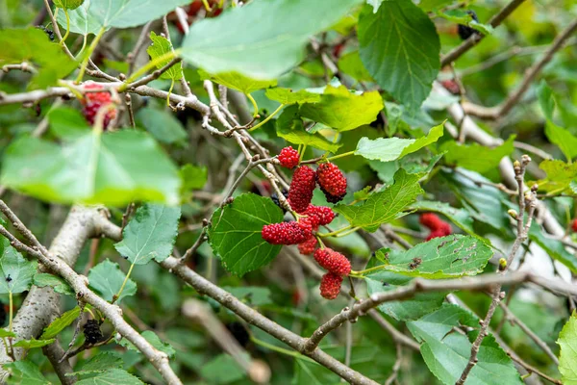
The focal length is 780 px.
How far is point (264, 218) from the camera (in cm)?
41.6
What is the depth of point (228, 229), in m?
0.415
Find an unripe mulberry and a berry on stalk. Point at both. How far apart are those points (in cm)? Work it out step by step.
Unripe mulberry: pixel (287, 233), depth ~ 38.3 cm
Berry on stalk: pixel (302, 189), depth ~ 38.9 cm
Gap in the image plane ~ 2.3 cm
Depth gap = 38.9 - 38.3 = 0.6 cm
Distance = sqrt(gap in the image plane**2 + depth gap**2) = sqrt(2.3**2 + 0.6**2) = 2.4 cm
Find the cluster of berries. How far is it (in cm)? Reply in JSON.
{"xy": [312, 218], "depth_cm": 38.9}
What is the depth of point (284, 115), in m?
0.395
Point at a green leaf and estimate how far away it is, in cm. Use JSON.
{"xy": [440, 258], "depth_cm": 39.7}
